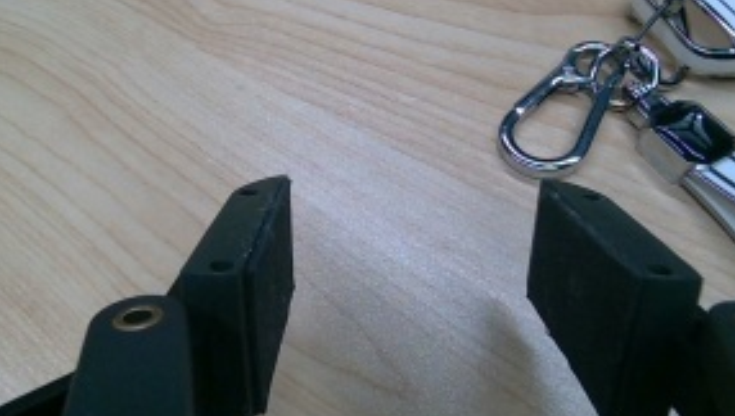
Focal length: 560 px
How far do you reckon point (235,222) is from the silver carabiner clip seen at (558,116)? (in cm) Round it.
10
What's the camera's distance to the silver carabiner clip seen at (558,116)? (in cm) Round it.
14
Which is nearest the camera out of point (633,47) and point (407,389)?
point (407,389)
